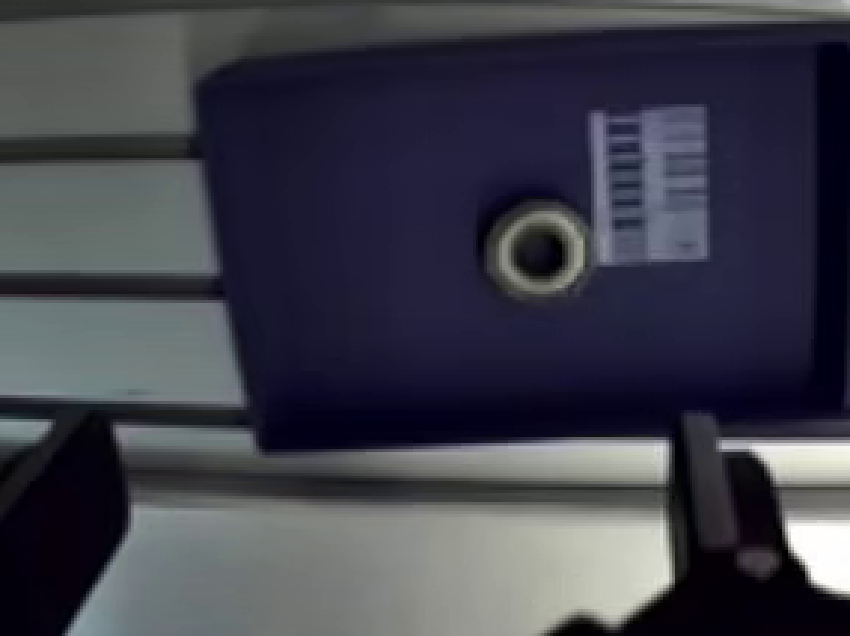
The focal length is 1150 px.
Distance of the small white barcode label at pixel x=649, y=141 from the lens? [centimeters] It's roughly 35.3 centimeters from the lens.
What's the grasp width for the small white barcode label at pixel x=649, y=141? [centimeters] Close to 3.6 centimeters.
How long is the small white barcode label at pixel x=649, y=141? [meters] Somewhere around 0.050 meters.
